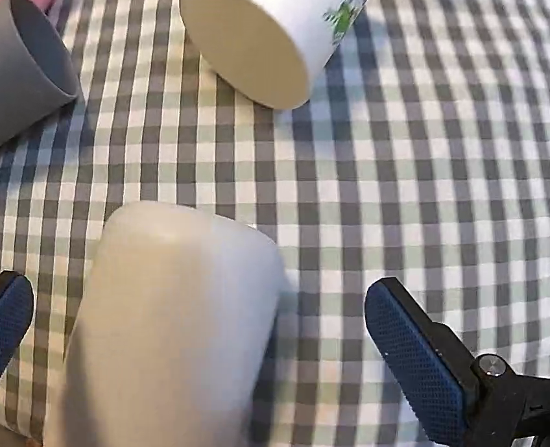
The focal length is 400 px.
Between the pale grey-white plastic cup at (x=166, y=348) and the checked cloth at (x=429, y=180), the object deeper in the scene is the checked cloth.
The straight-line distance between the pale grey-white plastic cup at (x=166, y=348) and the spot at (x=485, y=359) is eighty-five millimetres.
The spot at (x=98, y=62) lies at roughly two hundred two millimetres from the camera.
